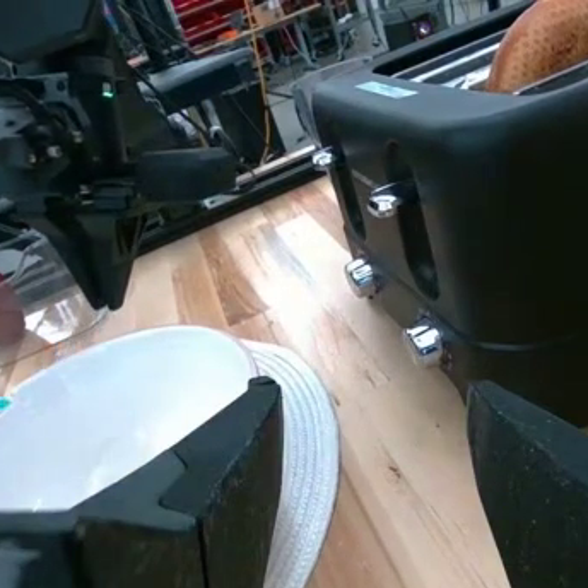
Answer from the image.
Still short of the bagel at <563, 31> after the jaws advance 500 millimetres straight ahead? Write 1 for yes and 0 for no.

0

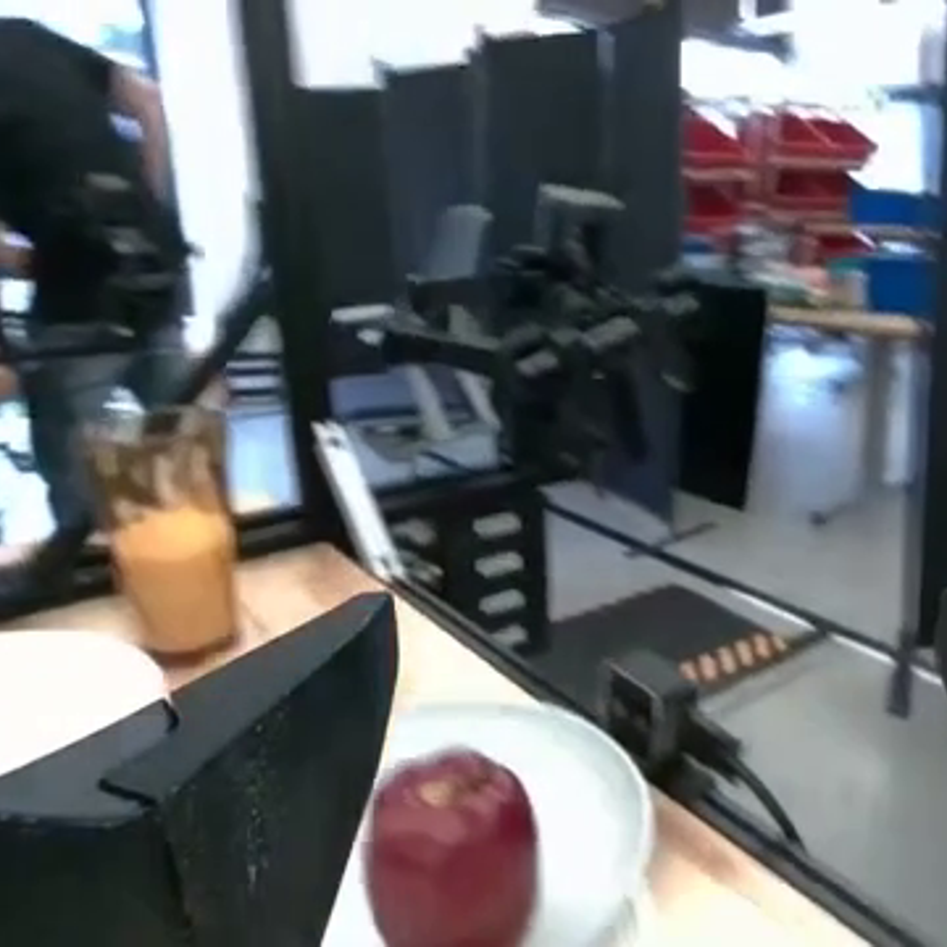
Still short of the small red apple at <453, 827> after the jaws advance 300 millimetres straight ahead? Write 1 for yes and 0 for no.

0

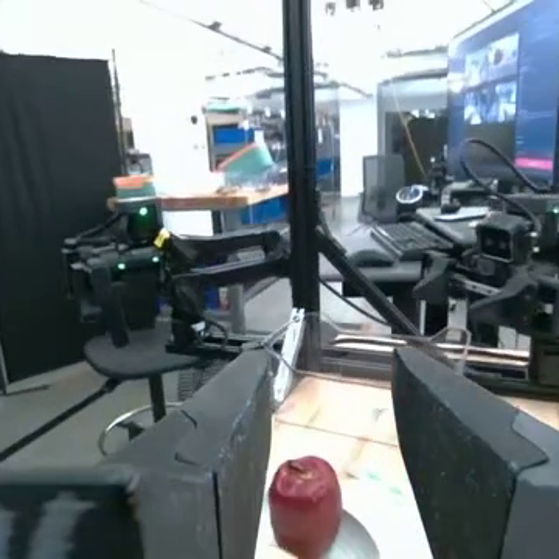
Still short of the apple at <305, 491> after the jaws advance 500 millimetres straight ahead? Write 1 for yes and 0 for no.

0

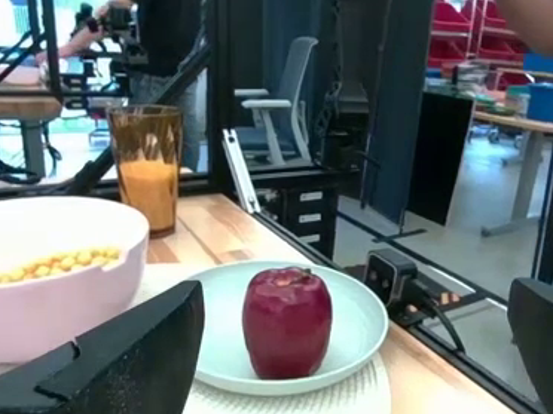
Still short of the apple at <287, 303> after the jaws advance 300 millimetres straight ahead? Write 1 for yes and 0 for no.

0

